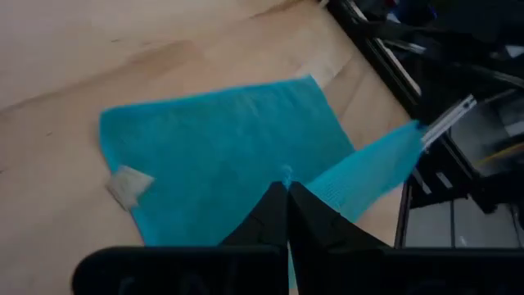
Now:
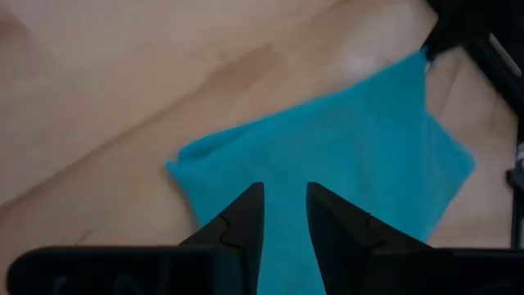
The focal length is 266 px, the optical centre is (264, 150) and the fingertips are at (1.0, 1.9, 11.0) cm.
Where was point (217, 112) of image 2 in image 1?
[137, 87]
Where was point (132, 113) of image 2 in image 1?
[57, 78]
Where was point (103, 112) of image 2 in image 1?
[30, 73]
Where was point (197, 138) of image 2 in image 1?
[118, 106]
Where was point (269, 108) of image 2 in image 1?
[187, 89]
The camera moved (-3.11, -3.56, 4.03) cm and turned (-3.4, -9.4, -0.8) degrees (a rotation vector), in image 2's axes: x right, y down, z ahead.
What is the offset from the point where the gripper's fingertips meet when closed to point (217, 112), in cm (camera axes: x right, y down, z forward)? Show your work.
Match in image 1: (137, 87)
Lens distortion: small
With the camera's turn undone = (137, 87) rotated by (3.4, 9.4, 0.8) degrees = (187, 73)
Parallax in y = 73 − 112 = -39 px
Pixels from centre = 73 − 150 = -77 px
Depth = (focal length × move down − pixels from centre × move ahead) / parallax = (266 × (-3.56) − (-77) × 4.03) / (-39) = (-946.96 − (-310.31)) / (-39) = -636.65 / (-39) = 16.3 cm
Right of the camera = (x − centre x) × depth / focal length = (217 − 264) × 16.3 / 266 = -2.9 cm
Down from the camera = (y − centre y) × depth / focal length = (112 − 150) × 16.3 / 266 = -2.3 cm
From the fingertips = (right, down, depth) − fingertips = (-2.9, -2.3, 16.3) − (1.0, 1.9, 11.0) = (-3.9, -4.2, 5.3) cm
Is that point where the fingertips would close? no
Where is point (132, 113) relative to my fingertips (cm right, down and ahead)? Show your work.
Match in image 1: (57, 78)
Lens distortion: small
With the camera's turn undone = (57, 78) rotated by (3.4, 9.4, 0.8) degrees = (118, 67)
Parallax in y = 67 − 113 = -46 px
Pixels from centre = 67 − 150 = -83 px
Depth = (focal length × move down − pixels from centre × move ahead) / parallax = (266 × (-3.56) − (-83) × 4.03) / (-46) = (-946.96 − (-334.49)) / (-46) = -612.47 / (-46) = 13.3 cm
Right of the camera = (x − centre x) × depth / focal length = (132 − 264) × 13.3 / 266 = -6.6 cm
Down from the camera = (y − centre y) × depth / focal length = (113 − 150) × 13.3 / 266 = -1.9 cm
From the fingertips = (right, down, depth) − fingertips = (-6.6, -1.9, 13.3) − (1.0, 1.9, 11.0) = (-7.6, -3.8, 2.3) cm
Is that point where the fingertips would close? no
